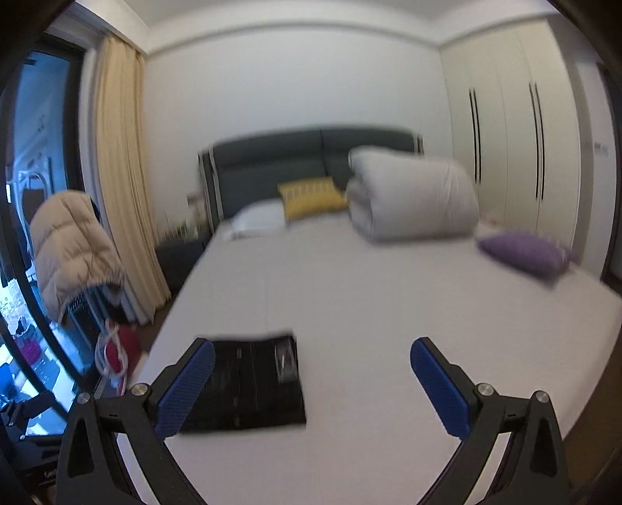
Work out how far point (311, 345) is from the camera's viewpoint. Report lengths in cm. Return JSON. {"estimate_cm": 53.9}
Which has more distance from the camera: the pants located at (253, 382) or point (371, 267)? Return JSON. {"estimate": "point (371, 267)"}
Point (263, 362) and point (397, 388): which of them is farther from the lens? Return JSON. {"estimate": "point (263, 362)"}
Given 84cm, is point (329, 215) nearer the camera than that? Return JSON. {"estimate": false}
